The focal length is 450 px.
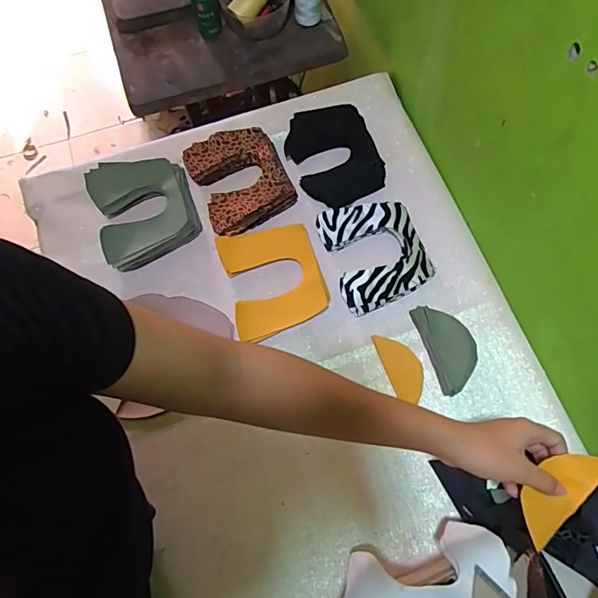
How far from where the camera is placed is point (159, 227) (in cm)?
63.4

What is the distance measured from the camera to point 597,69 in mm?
373

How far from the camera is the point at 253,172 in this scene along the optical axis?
711mm

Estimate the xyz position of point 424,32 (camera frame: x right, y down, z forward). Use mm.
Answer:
(166, -352, 594)

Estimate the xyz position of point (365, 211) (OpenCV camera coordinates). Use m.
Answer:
(0.095, -0.125, 0.641)

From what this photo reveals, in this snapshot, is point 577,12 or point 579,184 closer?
point 577,12

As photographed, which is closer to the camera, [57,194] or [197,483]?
[197,483]

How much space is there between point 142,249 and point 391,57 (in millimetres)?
510

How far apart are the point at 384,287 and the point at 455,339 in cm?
11.3

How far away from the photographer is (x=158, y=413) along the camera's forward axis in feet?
1.901

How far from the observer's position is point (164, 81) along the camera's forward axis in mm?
765

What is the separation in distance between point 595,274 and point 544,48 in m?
0.219

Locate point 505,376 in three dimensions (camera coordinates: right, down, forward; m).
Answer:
(0.266, 0.099, 0.579)

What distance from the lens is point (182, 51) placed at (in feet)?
2.633

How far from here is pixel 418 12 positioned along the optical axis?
59.7 cm

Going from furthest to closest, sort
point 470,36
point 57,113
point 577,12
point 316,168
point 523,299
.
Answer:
point 57,113
point 316,168
point 523,299
point 470,36
point 577,12

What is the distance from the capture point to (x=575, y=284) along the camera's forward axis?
472 mm

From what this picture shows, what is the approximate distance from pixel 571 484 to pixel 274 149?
565 millimetres

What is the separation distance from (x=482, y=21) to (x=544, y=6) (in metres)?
0.091

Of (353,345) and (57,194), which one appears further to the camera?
(57,194)

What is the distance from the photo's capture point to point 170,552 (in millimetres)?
529

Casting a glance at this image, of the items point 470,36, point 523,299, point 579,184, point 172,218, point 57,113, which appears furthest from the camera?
point 57,113

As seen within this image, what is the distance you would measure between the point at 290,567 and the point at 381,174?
537 millimetres
